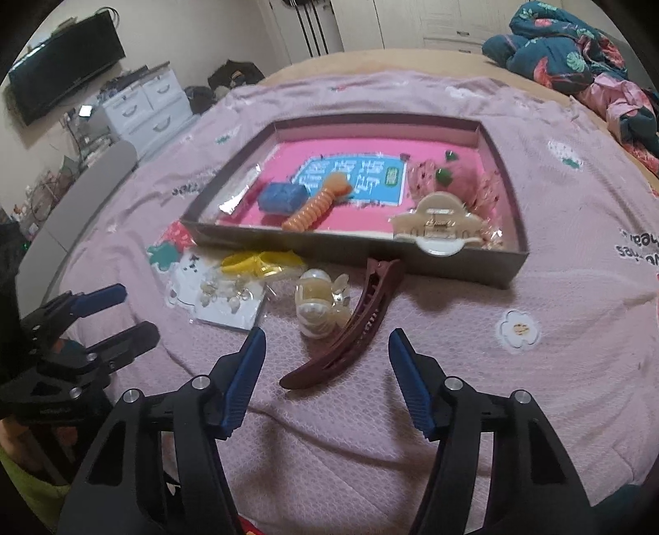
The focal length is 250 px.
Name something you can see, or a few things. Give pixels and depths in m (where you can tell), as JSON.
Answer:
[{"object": "blue block", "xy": [283, 198], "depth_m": 0.223}, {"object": "dark red hair clip", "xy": [350, 327], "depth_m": 0.140}, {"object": "wall television", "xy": [62, 66]}, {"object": "shallow grey box", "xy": [346, 251], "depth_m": 0.175}, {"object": "orange spiral clip", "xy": [317, 208], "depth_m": 0.222}, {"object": "bag", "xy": [260, 261], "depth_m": 0.179}]

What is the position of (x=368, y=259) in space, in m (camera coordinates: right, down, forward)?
(0.027, -0.007, 0.163)

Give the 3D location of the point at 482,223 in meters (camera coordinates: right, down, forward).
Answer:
(0.103, -0.031, 0.143)

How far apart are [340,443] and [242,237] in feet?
0.556

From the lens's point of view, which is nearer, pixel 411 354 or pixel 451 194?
pixel 411 354

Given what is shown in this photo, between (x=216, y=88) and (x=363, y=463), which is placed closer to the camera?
(x=363, y=463)

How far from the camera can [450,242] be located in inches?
5.38

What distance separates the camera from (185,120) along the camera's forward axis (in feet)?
3.856

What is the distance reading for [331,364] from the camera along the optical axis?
0.138 m

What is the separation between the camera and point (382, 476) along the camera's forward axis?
104mm

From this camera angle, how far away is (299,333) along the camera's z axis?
0.549ft

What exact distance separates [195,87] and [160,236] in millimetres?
1699

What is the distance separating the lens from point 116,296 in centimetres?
16.9

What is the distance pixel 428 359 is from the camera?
8.6 centimetres

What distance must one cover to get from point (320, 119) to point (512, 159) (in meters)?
0.265

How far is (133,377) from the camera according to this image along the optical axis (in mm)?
166

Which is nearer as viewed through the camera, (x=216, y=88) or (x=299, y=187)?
(x=299, y=187)

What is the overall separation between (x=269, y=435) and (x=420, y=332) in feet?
0.381
